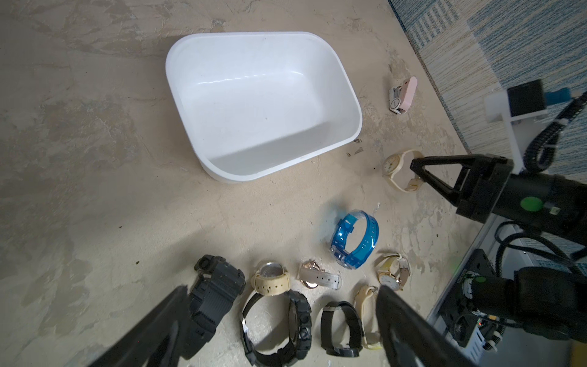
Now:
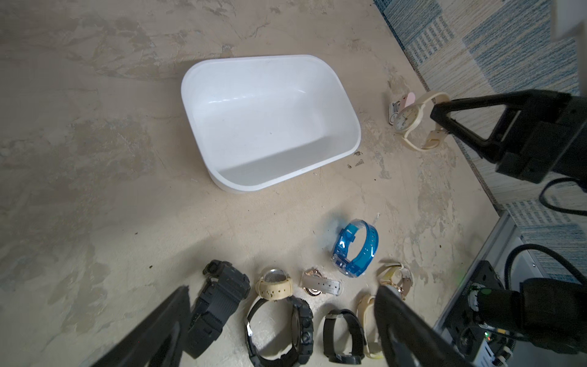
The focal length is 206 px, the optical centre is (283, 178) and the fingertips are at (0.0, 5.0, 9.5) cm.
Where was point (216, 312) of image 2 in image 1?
[209, 312]
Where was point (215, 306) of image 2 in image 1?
[207, 305]
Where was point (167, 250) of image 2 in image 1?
[156, 245]
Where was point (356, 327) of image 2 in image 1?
[354, 319]
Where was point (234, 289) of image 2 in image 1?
[228, 286]
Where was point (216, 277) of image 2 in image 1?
[209, 273]
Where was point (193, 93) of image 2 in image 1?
[180, 72]
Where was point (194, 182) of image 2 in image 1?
[184, 171]
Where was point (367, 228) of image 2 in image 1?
[367, 219]
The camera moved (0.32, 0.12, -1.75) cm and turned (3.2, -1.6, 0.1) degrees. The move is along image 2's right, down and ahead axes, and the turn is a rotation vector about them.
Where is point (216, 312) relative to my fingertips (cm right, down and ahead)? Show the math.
Same point in image 1: (209, 312)
Lens distortion: small
Without the rotation = (209, 312) rotated by (-3.2, 1.6, -0.1) degrees = (213, 328)
Parallax in y = 328 - 312 = 16 px
Pixels from centre = 328 - 178 = 150 px
Depth = (focal length × move down - pixels from centre × move ahead) / parallax = (206 × 0.12 - 150 × (-1.75)) / 16 = (24.72 - (-262.5)) / 16 = 287.22 / 16 = 18.0 cm
Right of the camera ≈ -5.8 cm
Down from the camera ≈ 11.1 cm
From the fingertips = (right, down, depth) - fingertips = (-5.8, 11.1, 18.0) - (0.0, 5.0, 9.5) = (-5.8, 6.1, 8.5) cm
Between the fingers? no
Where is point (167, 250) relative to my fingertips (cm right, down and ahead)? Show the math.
Same point in image 1: (156, 245)
Lens distortion: small
Without the rotation = (156, 245) rotated by (-3.2, 1.6, -0.1) degrees = (162, 257)
Parallax in y = 257 - 250 = 7 px, too small to triangulate
Depth by eye ≈ 23.4 cm
Right of the camera ≈ -13.1 cm
Down from the camera ≈ 7.8 cm
From the fingertips = (right, down, depth) - fingertips = (-13.1, 7.8, 23.4) - (0.0, 5.0, 9.5) = (-13.1, 2.8, 13.9) cm
Between the fingers? no
